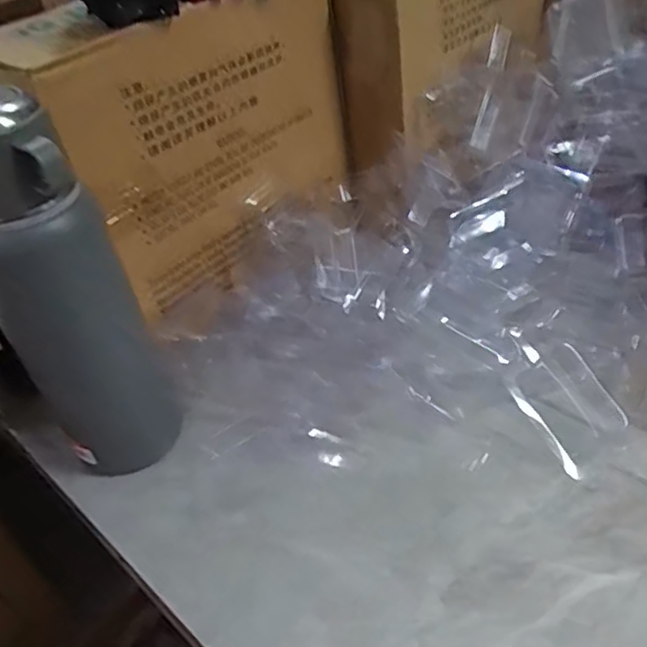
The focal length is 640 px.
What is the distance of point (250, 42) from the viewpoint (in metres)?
0.52

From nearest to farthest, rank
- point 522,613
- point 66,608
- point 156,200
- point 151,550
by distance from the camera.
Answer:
1. point 522,613
2. point 151,550
3. point 156,200
4. point 66,608

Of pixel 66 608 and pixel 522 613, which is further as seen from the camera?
pixel 66 608

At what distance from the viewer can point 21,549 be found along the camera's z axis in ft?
2.17

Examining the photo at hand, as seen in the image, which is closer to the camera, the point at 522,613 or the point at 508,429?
the point at 522,613

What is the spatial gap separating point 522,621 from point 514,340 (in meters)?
0.22

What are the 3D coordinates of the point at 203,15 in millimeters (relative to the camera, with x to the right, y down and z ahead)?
(-87, -228, 482)

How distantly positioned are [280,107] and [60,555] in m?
0.50

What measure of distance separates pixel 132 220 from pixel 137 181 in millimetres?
33

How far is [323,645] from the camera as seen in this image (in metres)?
0.39

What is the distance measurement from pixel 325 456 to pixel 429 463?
7.9cm

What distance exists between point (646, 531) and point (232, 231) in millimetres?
412

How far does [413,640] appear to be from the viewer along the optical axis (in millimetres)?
377

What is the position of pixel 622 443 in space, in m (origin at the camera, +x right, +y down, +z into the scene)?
(0.223, 0.090, 0.457)

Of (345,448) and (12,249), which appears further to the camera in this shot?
(345,448)

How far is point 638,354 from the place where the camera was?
1.695 feet

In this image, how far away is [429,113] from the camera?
24.50 inches

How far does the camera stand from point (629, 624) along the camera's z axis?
36.4 centimetres

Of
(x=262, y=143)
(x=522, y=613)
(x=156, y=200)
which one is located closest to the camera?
(x=522, y=613)

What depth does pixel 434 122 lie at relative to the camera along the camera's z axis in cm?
62.9

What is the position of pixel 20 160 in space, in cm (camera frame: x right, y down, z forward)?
(-15.4, -8.4, 34.5)

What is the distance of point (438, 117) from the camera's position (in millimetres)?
631

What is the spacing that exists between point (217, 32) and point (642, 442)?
0.45m
